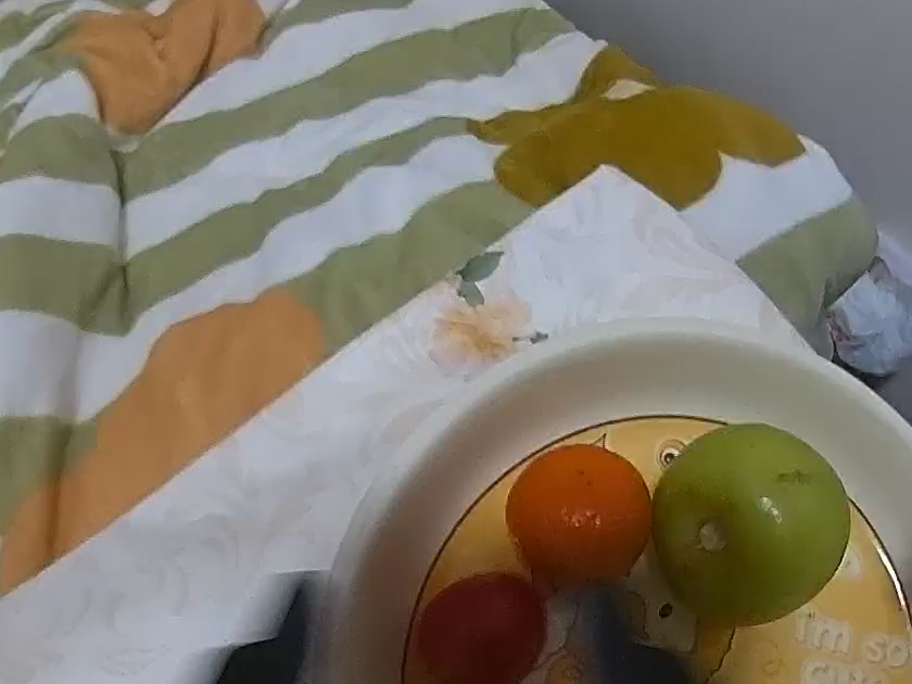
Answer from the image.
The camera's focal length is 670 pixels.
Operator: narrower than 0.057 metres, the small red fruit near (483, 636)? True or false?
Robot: True.
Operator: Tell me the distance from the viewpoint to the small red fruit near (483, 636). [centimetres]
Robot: It's roughly 14.8 centimetres from the lens.
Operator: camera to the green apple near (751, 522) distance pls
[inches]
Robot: Its depth is about 5.6 inches.
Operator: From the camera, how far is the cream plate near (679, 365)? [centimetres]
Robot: The depth is 18.8 centimetres.
